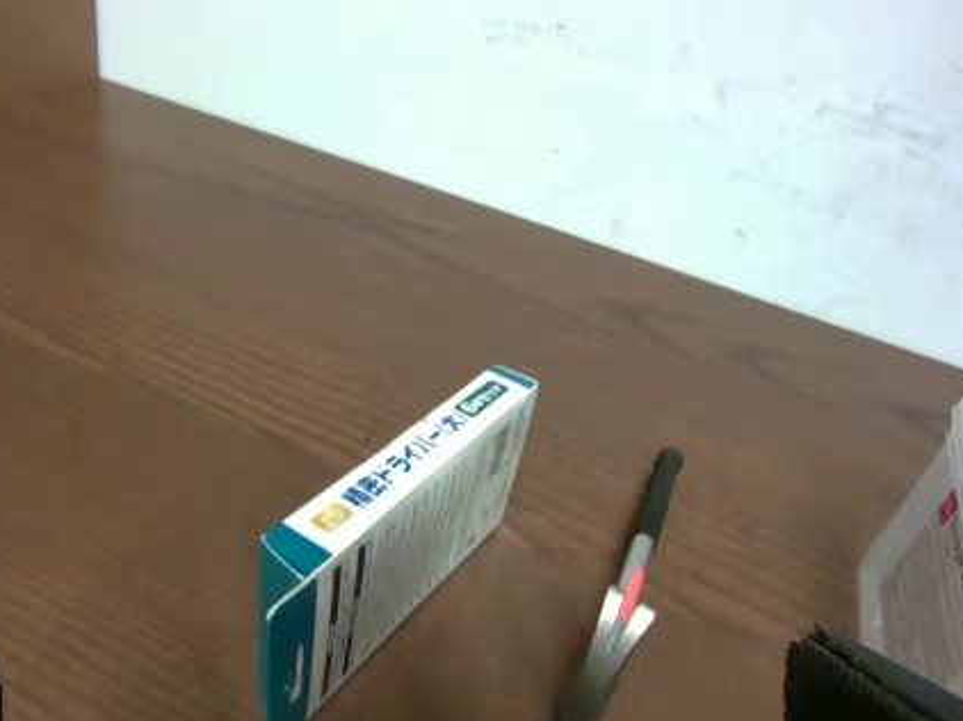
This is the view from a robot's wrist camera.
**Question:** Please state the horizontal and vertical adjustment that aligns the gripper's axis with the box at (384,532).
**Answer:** left 0.4 in; down 2.4 in

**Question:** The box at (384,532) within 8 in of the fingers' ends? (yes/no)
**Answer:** yes

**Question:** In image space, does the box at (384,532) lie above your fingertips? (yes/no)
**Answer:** yes

